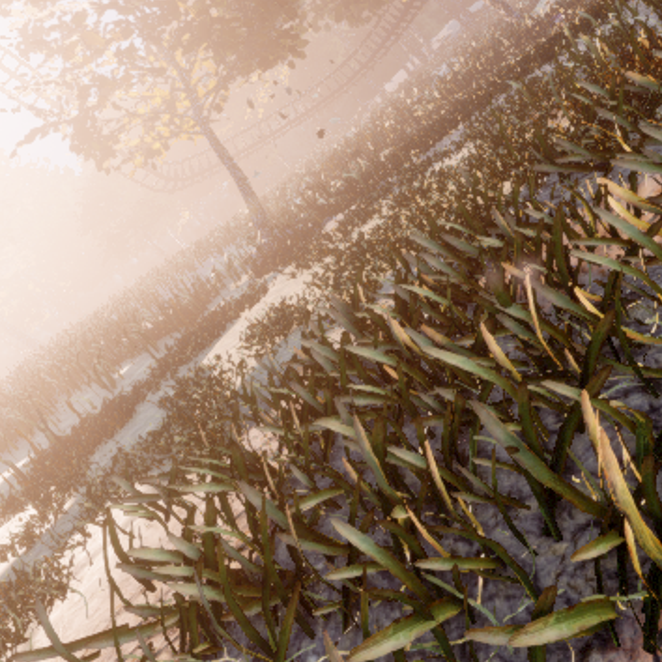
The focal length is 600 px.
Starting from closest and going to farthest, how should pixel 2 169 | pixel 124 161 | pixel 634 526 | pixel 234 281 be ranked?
pixel 634 526 → pixel 234 281 → pixel 124 161 → pixel 2 169

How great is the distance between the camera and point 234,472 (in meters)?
5.47

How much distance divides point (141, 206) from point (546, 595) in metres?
54.9

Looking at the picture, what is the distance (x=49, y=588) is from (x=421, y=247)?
5.96 m

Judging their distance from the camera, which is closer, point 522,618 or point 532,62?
point 522,618

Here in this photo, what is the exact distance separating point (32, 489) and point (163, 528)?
23.2 feet

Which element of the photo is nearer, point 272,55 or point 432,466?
point 432,466

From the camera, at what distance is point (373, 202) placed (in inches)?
632

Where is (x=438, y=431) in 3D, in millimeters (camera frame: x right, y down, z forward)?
(782, 678, 4412)

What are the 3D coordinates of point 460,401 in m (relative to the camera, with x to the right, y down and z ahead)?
(0.76, 0.38, 3.54)

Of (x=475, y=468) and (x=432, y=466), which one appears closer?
(x=432, y=466)

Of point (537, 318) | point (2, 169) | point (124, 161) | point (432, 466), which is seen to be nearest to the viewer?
point (432, 466)

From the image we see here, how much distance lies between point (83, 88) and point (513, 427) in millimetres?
19360

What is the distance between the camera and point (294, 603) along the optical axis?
10.8ft

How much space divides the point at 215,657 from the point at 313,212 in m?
18.4

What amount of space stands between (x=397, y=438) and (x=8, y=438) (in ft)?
57.1

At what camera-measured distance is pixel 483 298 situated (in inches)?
141

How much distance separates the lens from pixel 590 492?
9.53 feet

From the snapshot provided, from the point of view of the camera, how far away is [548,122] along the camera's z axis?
32.7ft

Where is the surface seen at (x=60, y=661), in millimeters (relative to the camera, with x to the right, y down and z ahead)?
(-2320, 2784, 5910)

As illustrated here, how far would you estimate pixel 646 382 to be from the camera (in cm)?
301

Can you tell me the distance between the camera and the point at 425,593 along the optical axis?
3.00m

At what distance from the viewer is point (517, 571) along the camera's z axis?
2490 millimetres
